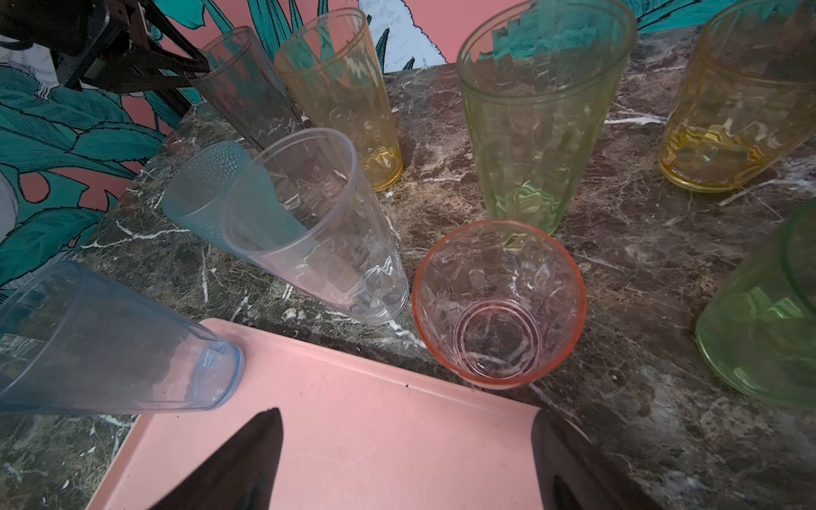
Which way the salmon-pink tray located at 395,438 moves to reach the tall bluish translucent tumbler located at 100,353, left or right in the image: left.
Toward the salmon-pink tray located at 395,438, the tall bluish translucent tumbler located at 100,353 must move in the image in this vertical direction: down.
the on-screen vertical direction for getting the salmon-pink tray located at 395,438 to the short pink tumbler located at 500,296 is up
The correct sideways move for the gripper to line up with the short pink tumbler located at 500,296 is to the right.
